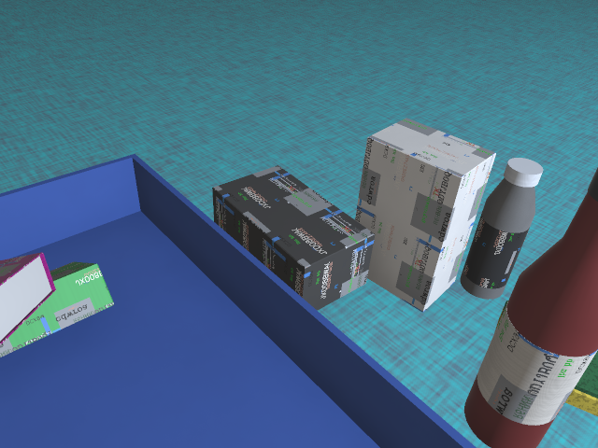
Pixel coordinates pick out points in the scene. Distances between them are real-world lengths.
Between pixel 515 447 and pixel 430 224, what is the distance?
0.185 meters

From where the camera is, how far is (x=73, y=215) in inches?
21.43

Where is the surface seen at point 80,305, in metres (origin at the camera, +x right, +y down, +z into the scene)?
(-0.171, 0.064, 0.397)

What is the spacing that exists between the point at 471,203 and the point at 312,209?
15.3 cm

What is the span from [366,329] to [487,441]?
137 mm

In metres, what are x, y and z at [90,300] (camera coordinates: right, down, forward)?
(-0.166, 0.060, 0.401)

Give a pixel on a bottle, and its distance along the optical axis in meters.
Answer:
(502, 230), 0.466 meters

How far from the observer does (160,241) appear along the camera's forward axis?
0.557 meters

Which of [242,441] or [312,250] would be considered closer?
[242,441]

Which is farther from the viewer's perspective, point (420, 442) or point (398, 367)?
point (398, 367)

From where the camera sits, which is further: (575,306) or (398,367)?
(398,367)

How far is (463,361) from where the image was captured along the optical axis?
45.0cm

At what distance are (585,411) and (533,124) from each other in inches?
23.18

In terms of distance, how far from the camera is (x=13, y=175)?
0.651m

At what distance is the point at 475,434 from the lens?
0.393 metres

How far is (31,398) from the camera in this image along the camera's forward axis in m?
0.393

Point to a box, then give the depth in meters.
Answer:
(420,207), 0.444 meters

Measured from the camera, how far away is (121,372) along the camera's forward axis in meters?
0.417

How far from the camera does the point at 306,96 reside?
36.06 inches
